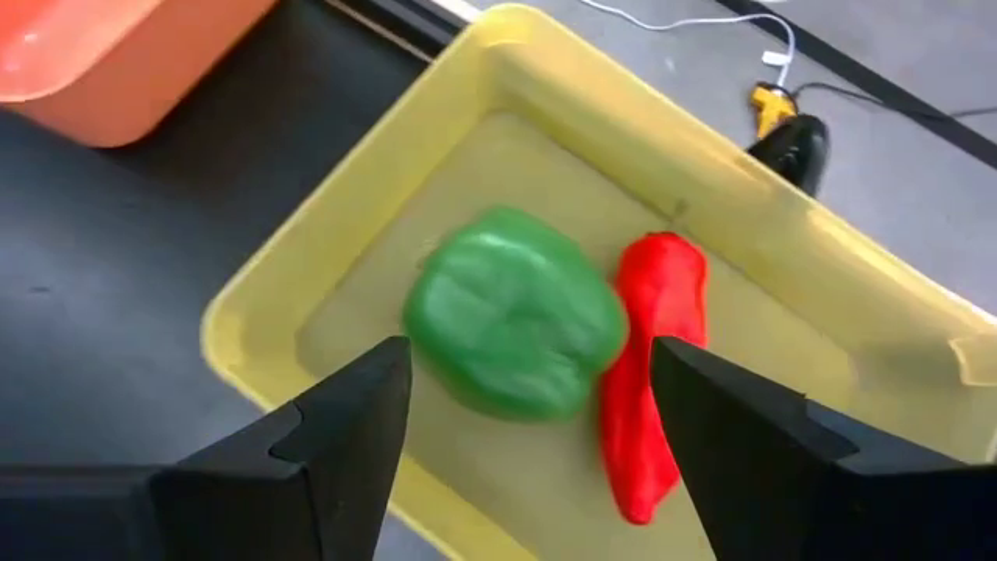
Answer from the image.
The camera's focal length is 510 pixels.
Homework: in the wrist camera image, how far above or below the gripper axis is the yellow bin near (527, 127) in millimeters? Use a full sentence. The TCP, moving up or down in the tool frame to center on the yellow bin, needs to go 36 mm up.
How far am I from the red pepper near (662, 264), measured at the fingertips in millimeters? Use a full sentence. The distance separating the red pepper from the fingertips is 132 mm.
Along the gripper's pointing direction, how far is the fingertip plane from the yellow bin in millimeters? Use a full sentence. Projected onto the approach axis, the distance from the fingertips to the yellow bin comes to 183 mm.
